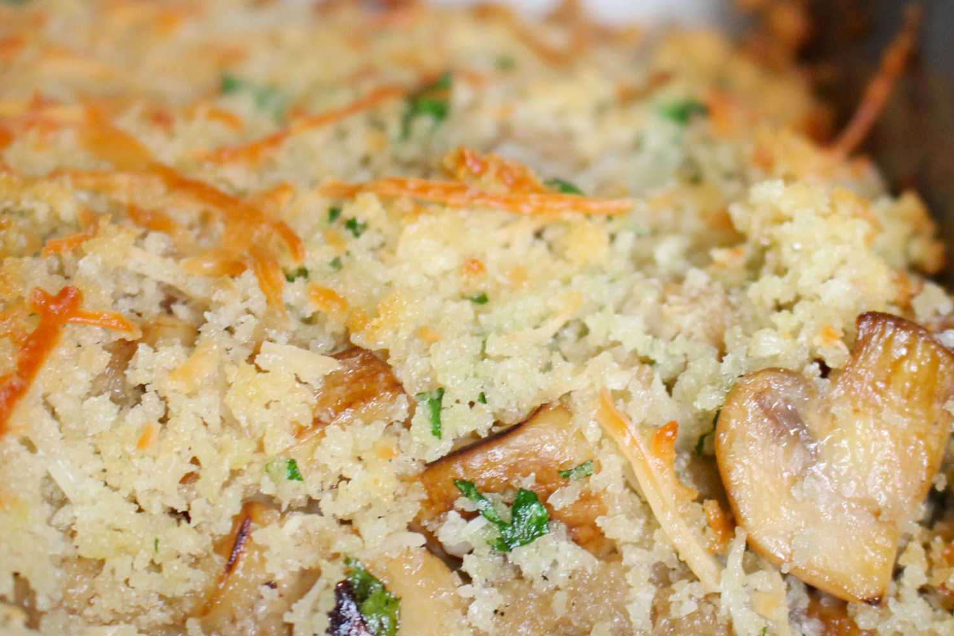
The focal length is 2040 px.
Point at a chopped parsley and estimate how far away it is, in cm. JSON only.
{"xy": [517, 519], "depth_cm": 22.7}
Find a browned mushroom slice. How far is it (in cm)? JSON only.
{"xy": [841, 455], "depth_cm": 23.3}
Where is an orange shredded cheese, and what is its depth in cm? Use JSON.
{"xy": [482, 197], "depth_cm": 24.7}
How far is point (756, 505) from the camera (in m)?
0.229
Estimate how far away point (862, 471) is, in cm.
23.3
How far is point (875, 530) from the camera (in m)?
0.232
